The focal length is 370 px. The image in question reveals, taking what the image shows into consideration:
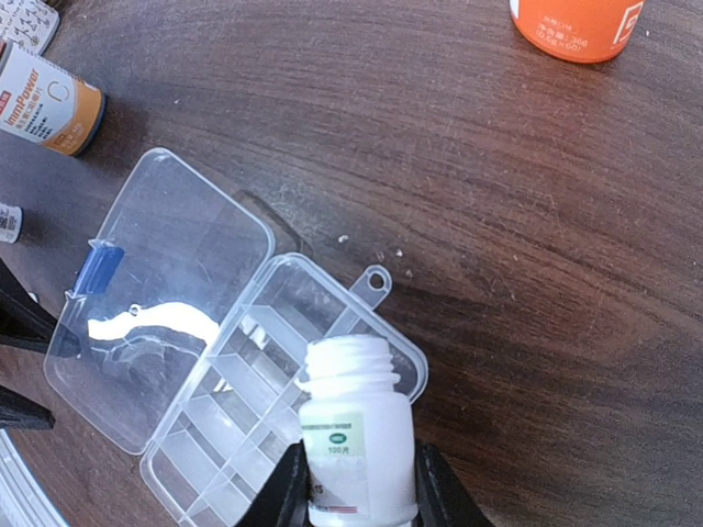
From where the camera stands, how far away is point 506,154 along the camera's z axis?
12.1 centimetres

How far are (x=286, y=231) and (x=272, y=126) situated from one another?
0.160ft

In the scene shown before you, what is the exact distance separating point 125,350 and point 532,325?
0.613 feet

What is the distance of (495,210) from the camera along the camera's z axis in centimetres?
12.0

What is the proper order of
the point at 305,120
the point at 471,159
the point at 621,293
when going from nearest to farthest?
the point at 621,293 → the point at 471,159 → the point at 305,120

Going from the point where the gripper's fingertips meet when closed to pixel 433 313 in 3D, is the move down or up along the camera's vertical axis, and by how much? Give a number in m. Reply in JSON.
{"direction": "up", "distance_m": 0.037}

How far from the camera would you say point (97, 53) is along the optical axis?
228 mm

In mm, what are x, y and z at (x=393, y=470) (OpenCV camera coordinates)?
(8, 47, 75)

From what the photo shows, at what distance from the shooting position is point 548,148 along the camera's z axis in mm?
117

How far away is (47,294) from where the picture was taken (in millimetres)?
199

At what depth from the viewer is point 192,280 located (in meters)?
0.15

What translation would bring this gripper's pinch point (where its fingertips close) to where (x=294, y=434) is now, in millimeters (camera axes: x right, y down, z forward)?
(-25, 11, 37)

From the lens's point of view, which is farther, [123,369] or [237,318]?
[123,369]

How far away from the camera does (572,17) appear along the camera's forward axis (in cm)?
9.2

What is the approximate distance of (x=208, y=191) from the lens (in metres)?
0.16

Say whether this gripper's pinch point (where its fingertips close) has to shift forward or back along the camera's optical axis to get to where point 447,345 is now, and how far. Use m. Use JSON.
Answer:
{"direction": "forward", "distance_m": 0.027}

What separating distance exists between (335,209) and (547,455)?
0.384 ft

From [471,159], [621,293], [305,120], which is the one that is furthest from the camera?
[305,120]

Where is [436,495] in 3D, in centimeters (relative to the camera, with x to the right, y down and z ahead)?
(1.7, 4.9, 6.6)

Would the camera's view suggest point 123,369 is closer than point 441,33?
No

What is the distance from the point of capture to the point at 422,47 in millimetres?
137

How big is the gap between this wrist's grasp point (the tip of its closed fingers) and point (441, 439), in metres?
0.04

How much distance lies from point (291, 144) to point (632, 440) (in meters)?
0.17

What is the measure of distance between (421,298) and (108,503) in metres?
0.23

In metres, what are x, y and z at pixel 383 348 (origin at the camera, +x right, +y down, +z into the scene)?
(0.007, 0.022, 0.091)

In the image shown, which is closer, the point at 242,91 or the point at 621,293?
the point at 621,293

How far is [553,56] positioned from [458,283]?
100 millimetres
